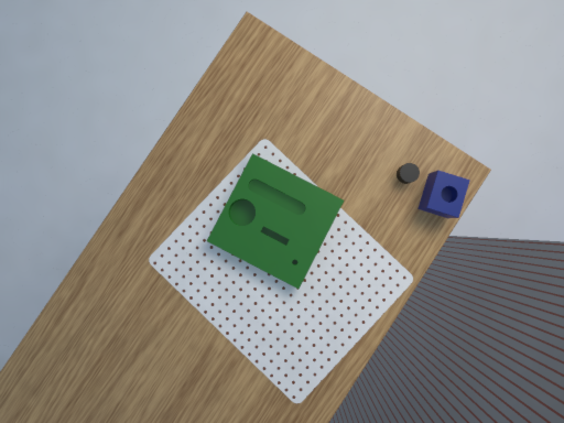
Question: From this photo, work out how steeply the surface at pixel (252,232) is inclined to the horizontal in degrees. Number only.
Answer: 0

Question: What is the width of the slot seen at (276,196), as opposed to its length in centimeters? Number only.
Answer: 2

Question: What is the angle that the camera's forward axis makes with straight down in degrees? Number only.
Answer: 2

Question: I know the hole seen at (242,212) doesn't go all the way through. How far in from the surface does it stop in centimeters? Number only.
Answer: 2

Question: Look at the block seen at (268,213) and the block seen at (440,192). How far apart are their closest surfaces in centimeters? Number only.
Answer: 13

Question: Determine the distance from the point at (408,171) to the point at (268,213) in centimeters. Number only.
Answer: 24

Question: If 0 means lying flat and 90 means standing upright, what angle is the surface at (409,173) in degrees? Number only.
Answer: 1

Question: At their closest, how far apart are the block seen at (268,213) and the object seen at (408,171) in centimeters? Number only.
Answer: 10

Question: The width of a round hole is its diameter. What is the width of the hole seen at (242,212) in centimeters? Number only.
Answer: 4

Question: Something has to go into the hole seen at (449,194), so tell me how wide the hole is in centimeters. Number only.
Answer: 3

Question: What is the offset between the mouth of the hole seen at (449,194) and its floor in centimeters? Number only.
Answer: 2

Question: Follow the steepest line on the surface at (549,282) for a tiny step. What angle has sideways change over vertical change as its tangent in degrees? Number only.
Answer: 0

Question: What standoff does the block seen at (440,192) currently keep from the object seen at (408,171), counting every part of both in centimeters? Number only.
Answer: 2

